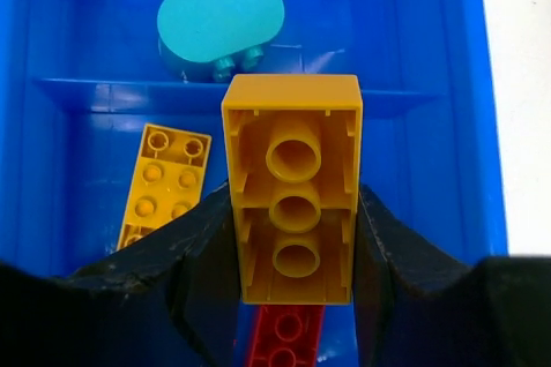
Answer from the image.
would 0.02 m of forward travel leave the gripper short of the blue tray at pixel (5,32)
yes
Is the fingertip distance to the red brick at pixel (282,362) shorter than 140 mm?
yes
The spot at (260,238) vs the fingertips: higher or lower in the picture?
lower
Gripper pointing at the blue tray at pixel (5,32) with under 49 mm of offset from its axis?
no
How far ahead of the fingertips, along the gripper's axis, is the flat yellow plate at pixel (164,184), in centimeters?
3.5 cm
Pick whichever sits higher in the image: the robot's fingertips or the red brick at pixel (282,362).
the robot's fingertips
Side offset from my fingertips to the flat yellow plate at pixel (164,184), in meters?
left 0.065 m
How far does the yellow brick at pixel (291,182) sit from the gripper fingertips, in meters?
0.038 m
